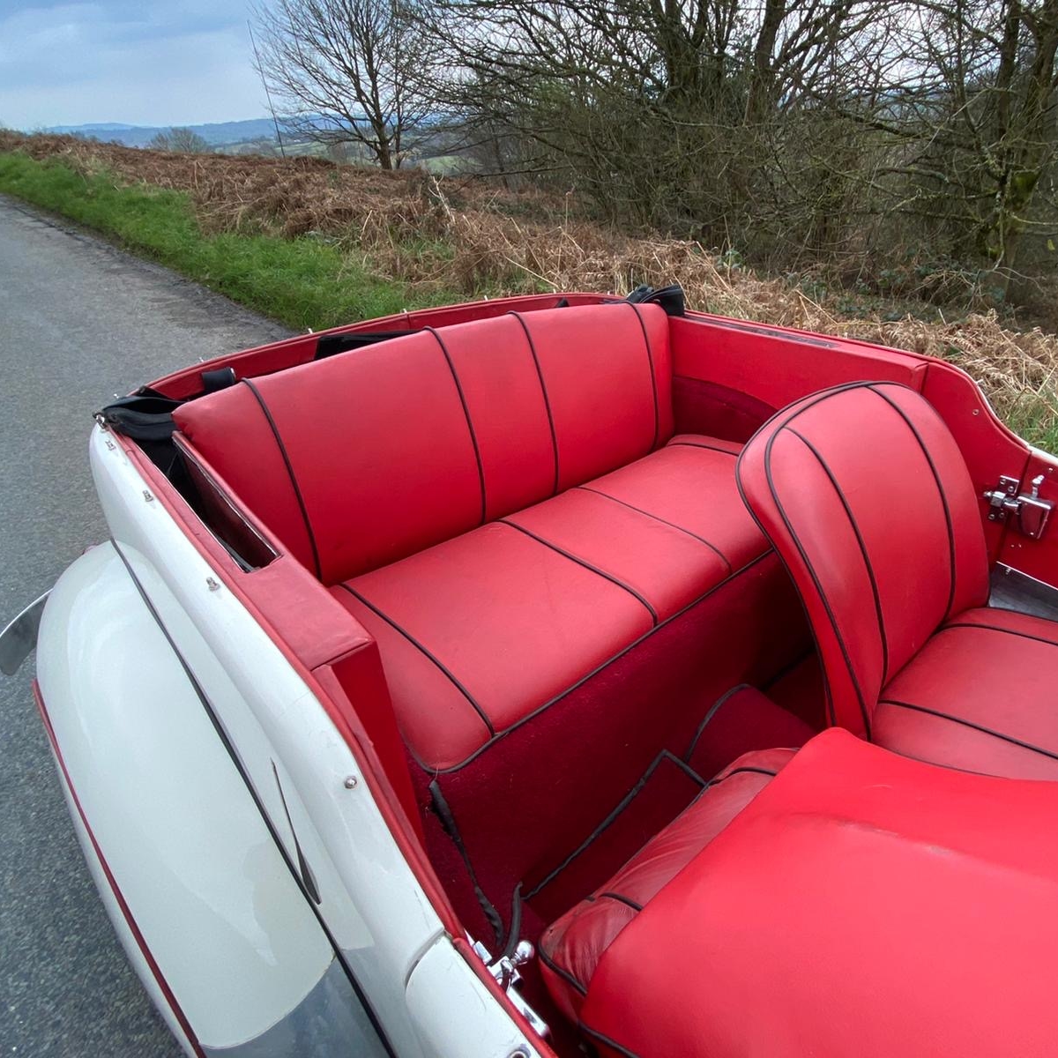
Taking depth into account, the surface at (x=383, y=466) and the front seat backrest at (x=868, y=529) are 74.6 cm apart.
Seen from the camera, the front seat backrest at (x=868, y=529) lies at a depth of 115.1 cm.
Relative to the camera, the chrome door latch at (x=513, y=979) sits at a depth of 82.3 cm.
Between the front seat cushion at (x=1056, y=704) and the surface at (x=383, y=466), the one lying at greater depth is the surface at (x=383, y=466).
Looking through the camera, the surface at (x=422, y=512) is about 147.9 cm away.
Out of the surface at (x=448, y=795) and the surface at (x=1022, y=536), the one further from the camera is the surface at (x=1022, y=536).
Measured in 3D, the distance from the chrome door latch at (x=513, y=979) to the front seat cushion at (x=1056, y=704) is 75.7 cm.
